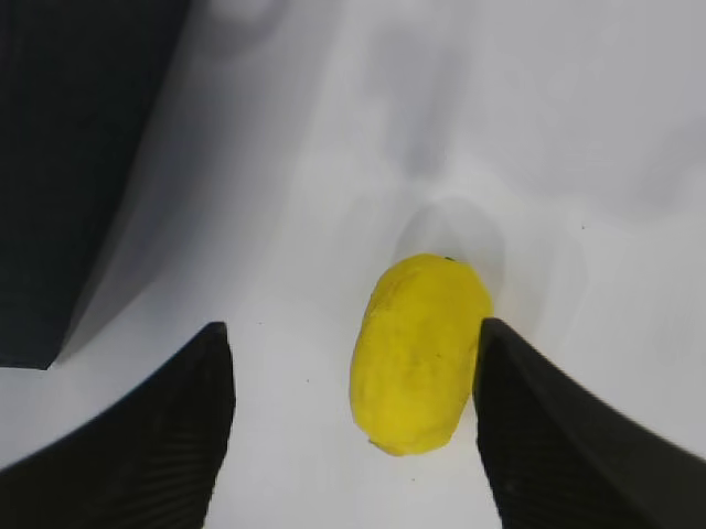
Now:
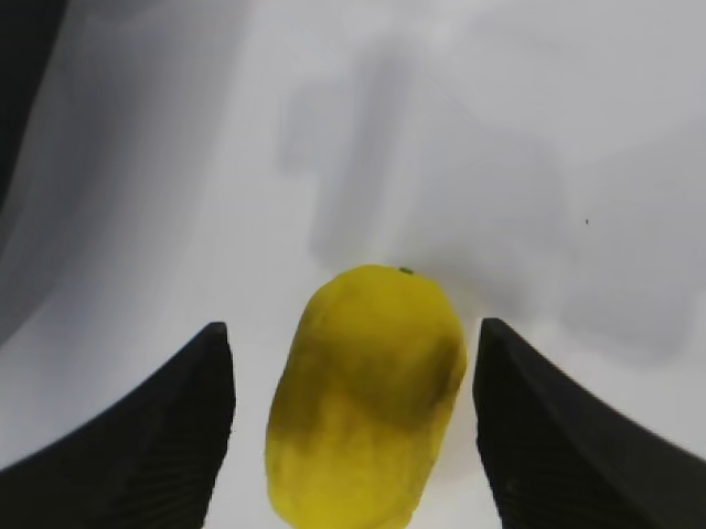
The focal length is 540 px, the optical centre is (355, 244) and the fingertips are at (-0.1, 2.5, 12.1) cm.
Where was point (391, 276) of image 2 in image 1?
[438, 263]
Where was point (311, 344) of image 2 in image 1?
[381, 310]
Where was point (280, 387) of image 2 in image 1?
[361, 335]
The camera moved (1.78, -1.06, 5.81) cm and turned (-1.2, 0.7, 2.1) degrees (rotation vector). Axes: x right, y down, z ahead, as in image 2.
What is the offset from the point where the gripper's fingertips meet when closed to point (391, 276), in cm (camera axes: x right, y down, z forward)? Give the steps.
In image 1: (438, 263)
Lens distortion: small
Without the rotation = (438, 263) rotated by (1.2, -0.7, -2.1) degrees = (432, 249)
Disparity in x = 432 - 391 = 41 px
Pixels from centre = 432 - 355 = 77 px
Depth = (focal length × move right - pixels from centre × move ahead) / disparity = (540 × 1.78 - 77 × 5.81) / 41 = (961.2 - 447.37) / 41 = 513.83 / 41 = 12.5 cm
Right of the camera = (x - centre x) × depth / focal length = (391 - 355) × 12.5 / 540 = 0.8 cm
Down from the camera = (y - centre y) × depth / focal length = (276 - 244) × 12.5 / 540 = 0.7 cm
From the fingertips = (right, down, depth) - fingertips = (0.8, 0.7, 12.5) - (-0.1, 2.5, 12.1) = (0.9, -1.8, 0.4) cm
Between the fingers? maybe
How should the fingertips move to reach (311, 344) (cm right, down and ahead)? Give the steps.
In image 1: (381, 310)
Lens distortion: small
Without the rotation = (381, 310) rotated by (1.2, -0.7, -2.1) degrees = (377, 298)
Disparity in x = 377 - 311 = 66 px
Pixels from centre = 377 - 355 = 22 px
Depth = (focal length × move right - pixels from centre × move ahead) / disparity = (540 × 1.78 - 22 × 5.81) / 66 = (961.2 - 127.82) / 66 = 833.38 / 66 = 12.6 cm
Right of the camera = (x - centre x) × depth / focal length = (311 - 355) × 12.6 / 540 = -1.0 cm
Down from the camera = (y - centre y) × depth / focal length = (344 - 244) × 12.6 / 540 = 2.3 cm
From the fingertips = (right, down, depth) - fingertips = (-1.0, 2.3, 12.6) - (-0.1, 2.5, 12.1) = (-0.9, -0.2, 0.5) cm
Between the fingers? maybe
